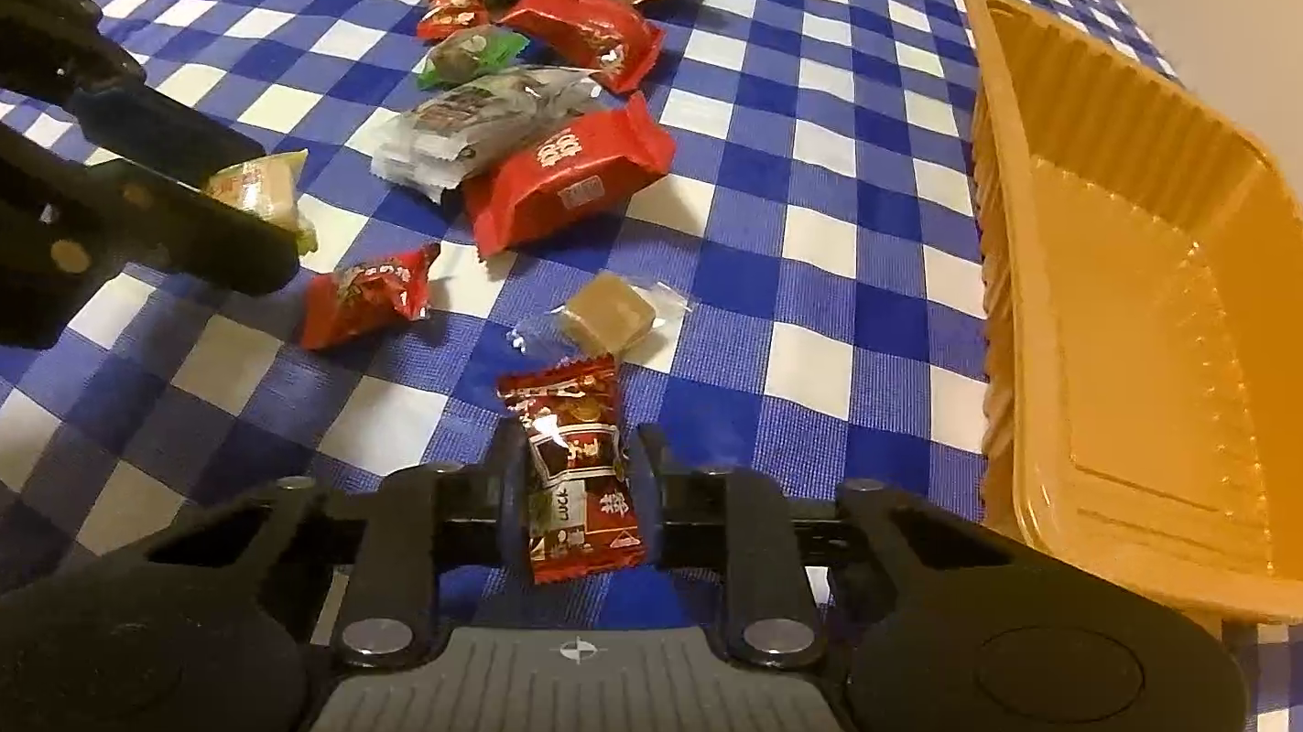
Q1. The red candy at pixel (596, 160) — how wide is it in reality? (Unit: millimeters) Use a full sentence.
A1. The estimated width of the red candy at pixel (596, 160) is 28 millimeters.

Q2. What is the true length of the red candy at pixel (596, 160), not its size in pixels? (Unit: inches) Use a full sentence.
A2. The length of the red candy at pixel (596, 160) is about 2.6 inches.

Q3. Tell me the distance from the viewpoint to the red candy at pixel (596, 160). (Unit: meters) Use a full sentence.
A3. The estimated depth of the red candy at pixel (596, 160) from the camera is 0.201 meters.

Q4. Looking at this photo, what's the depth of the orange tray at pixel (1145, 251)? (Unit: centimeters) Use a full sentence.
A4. The depth of the orange tray at pixel (1145, 251) is 24.3 centimeters.

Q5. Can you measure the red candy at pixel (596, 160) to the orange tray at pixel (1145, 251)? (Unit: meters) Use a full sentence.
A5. The distance from the red candy at pixel (596, 160) to the orange tray at pixel (1145, 251) is 0.271 meters.

